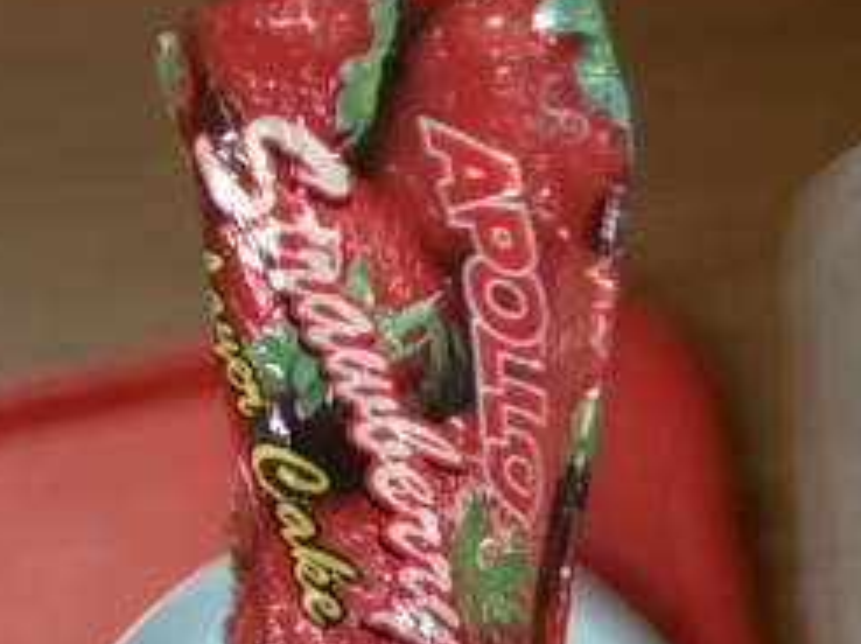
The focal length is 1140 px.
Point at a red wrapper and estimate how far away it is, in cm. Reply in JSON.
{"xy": [390, 82], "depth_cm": 9.3}
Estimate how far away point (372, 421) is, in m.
0.10
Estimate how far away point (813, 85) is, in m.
0.30
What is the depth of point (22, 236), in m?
0.35
